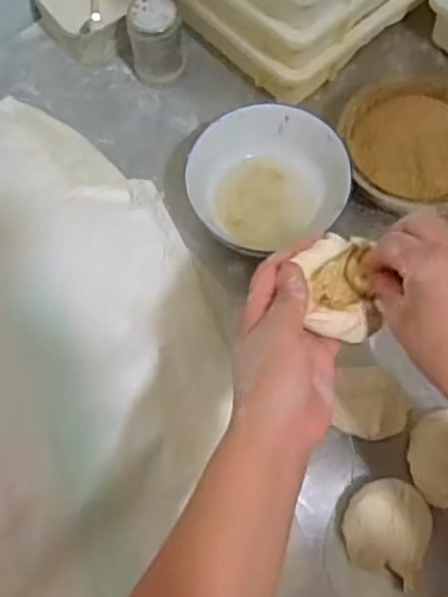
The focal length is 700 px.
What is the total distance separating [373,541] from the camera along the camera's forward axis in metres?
0.542

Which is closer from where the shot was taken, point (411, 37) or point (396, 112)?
point (396, 112)

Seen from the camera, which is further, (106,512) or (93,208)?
(93,208)

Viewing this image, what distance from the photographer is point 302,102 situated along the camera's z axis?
72.7cm

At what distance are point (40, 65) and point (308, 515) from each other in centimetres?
53.7

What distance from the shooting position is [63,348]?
0.598 m

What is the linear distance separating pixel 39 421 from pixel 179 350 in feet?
0.427

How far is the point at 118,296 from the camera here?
2.042ft

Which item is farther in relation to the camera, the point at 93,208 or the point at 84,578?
the point at 93,208

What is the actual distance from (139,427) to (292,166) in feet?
0.916

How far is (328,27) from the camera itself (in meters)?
0.609

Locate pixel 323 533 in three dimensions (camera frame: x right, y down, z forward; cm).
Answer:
(7.9, 18.8, 57.8)

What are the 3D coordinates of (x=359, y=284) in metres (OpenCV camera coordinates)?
(0.087, -0.009, 0.455)

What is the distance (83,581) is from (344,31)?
20.63 inches

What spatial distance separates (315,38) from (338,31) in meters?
0.040

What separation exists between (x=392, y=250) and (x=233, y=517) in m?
0.174

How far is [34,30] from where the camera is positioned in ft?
2.521

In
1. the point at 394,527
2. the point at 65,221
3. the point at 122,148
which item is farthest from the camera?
the point at 122,148

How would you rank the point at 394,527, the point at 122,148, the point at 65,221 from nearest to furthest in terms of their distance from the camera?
the point at 394,527, the point at 65,221, the point at 122,148

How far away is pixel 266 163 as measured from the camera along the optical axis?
664mm

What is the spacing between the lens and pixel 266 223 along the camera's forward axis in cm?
67.0

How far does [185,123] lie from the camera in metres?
0.718

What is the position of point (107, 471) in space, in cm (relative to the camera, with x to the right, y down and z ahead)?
(-9.3, 13.7, 56.7)
